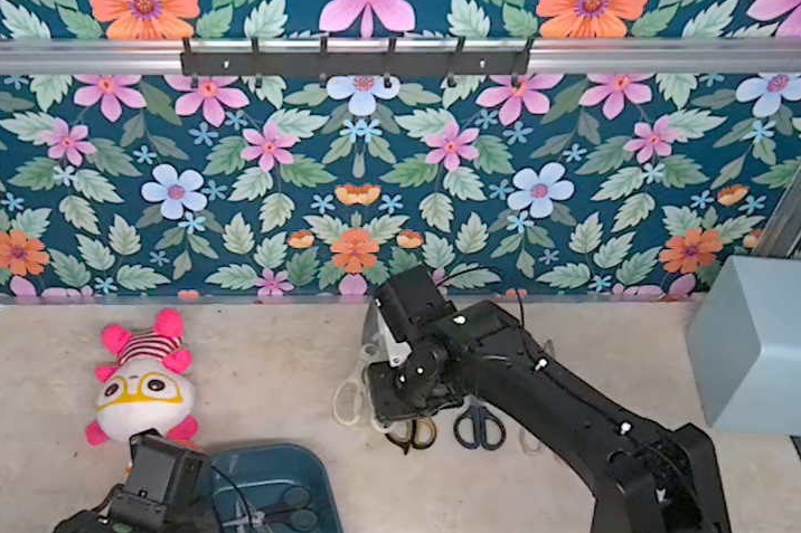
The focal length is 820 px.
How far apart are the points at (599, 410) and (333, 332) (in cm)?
58.9
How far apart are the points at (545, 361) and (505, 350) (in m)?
0.043
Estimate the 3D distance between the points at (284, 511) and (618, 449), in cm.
46.8
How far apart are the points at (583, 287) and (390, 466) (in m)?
0.454
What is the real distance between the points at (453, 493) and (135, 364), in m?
0.442
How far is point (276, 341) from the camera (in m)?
1.189
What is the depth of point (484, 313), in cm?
76.5
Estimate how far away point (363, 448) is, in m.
1.079
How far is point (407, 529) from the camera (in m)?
0.992
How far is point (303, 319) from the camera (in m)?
1.216
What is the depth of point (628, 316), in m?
1.234
